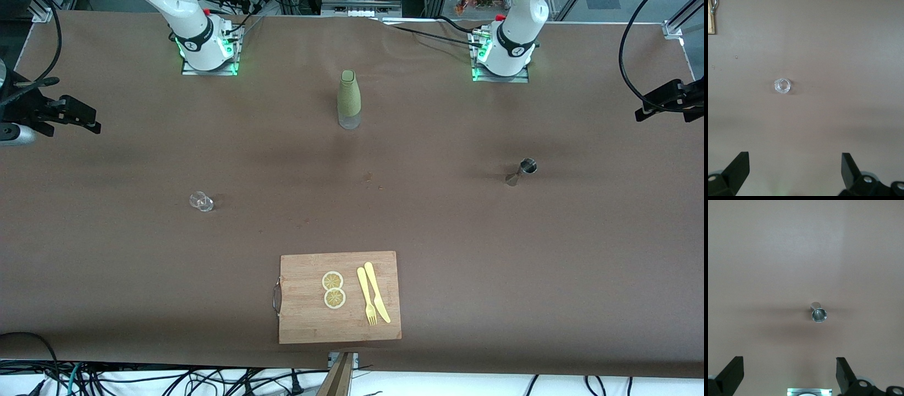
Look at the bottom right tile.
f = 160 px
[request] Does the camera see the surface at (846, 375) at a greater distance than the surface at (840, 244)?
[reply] nope
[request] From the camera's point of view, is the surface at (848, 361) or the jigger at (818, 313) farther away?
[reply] That's the surface at (848, 361).
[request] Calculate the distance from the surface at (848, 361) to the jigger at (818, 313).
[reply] Just about 30.3 cm.
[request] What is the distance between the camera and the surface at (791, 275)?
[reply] Its depth is about 58.8 cm.
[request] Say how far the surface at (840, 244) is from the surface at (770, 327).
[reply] Best guess: 40.9 cm.
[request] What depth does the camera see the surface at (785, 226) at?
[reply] That's 55.2 cm.
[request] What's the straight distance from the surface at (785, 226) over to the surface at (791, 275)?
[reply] It's about 17.4 cm.
